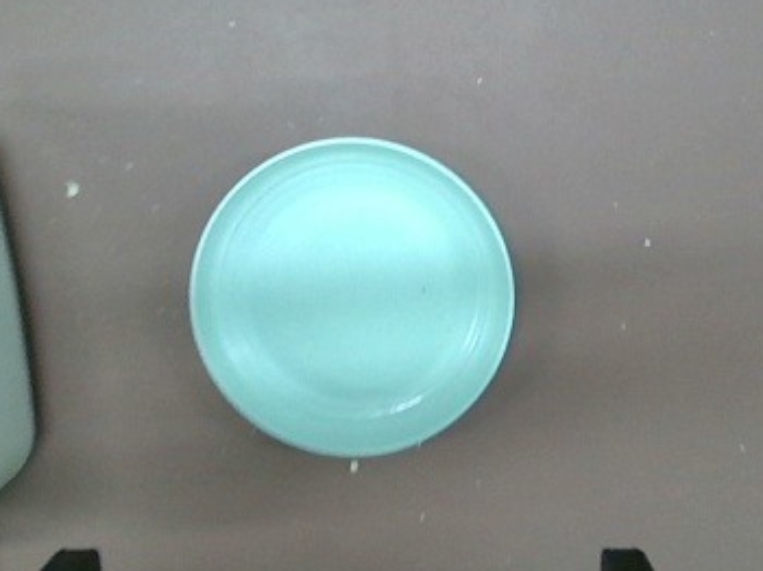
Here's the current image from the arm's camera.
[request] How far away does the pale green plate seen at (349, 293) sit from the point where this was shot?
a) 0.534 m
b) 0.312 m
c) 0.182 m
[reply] a
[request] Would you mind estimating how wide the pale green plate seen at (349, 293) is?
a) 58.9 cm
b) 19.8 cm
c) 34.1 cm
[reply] b
